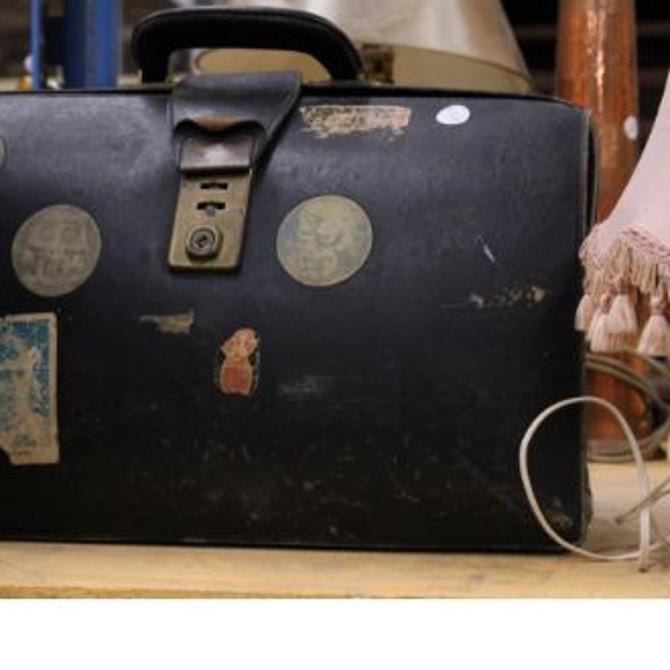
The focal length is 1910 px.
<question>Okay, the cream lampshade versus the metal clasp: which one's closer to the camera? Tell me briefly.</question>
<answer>The metal clasp, I think.</answer>
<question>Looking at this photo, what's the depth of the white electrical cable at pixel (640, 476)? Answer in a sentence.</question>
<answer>Its depth is about 1206 millimetres.</answer>
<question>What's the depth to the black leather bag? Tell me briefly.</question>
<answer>Maybe 1175 millimetres.</answer>
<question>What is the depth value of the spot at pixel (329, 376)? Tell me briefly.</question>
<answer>Roughly 1162 millimetres from the viewpoint.</answer>
